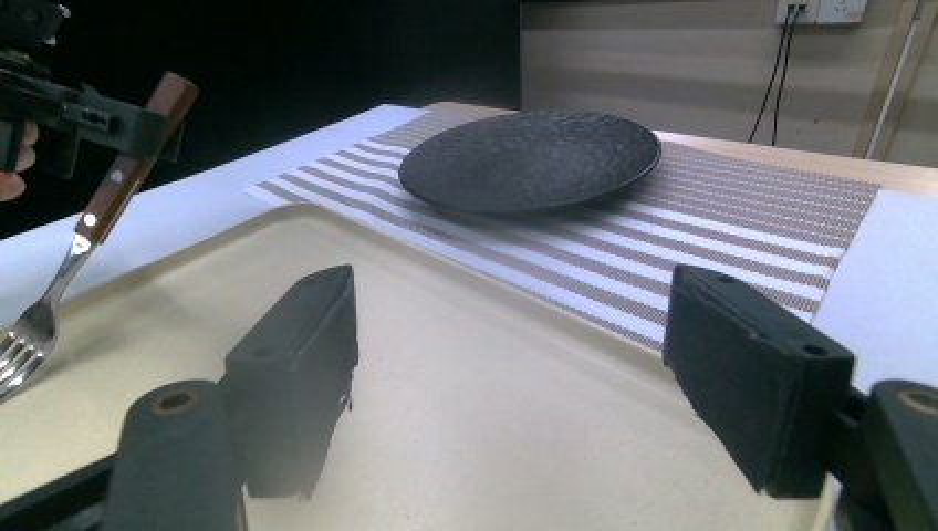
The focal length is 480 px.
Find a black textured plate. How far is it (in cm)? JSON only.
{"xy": [532, 160], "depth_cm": 41.0}
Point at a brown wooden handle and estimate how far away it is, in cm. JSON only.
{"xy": [171, 102], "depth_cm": 24.2}
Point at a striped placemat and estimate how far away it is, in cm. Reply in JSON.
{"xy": [751, 220], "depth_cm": 30.3}
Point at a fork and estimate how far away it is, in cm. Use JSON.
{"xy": [27, 344], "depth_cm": 26.0}
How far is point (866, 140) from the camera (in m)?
1.201
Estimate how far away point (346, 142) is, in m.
0.541
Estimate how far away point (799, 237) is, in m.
0.281
